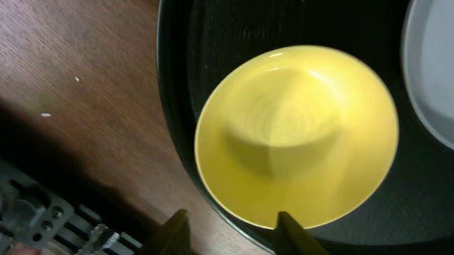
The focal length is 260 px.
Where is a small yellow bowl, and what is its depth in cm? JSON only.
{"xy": [297, 140], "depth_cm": 19.8}
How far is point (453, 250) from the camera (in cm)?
23.0
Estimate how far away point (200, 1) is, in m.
0.169
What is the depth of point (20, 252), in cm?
20.8
